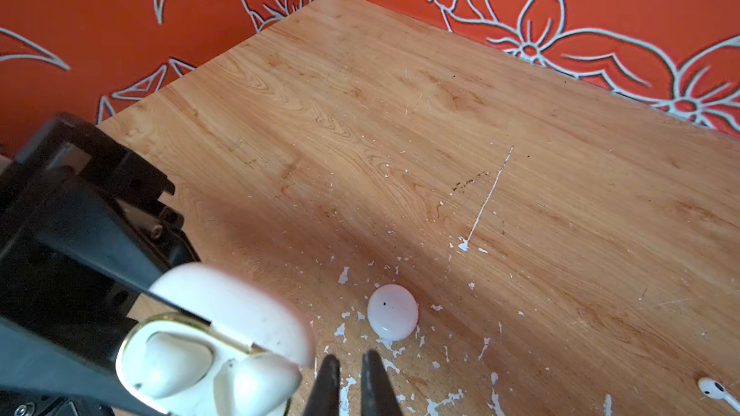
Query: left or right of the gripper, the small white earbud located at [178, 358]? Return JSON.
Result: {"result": "left"}
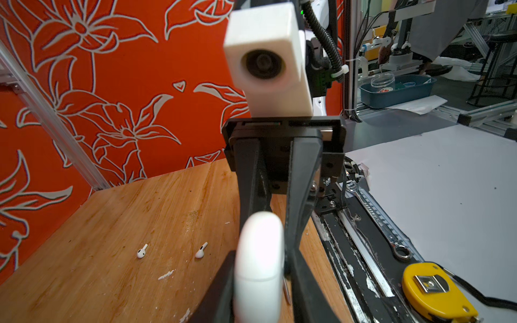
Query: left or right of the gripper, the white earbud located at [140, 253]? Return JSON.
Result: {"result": "left"}
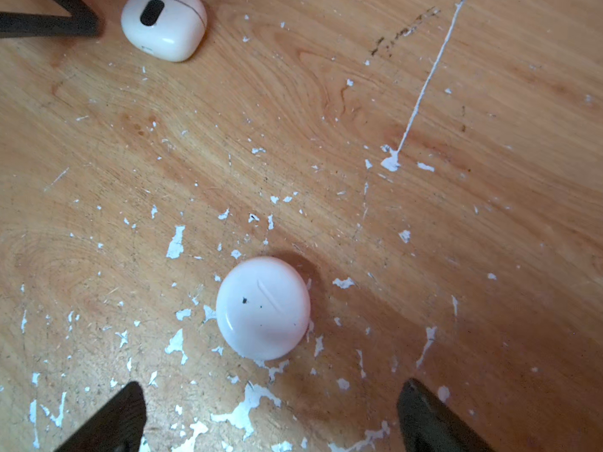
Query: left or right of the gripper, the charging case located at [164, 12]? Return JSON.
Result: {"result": "left"}
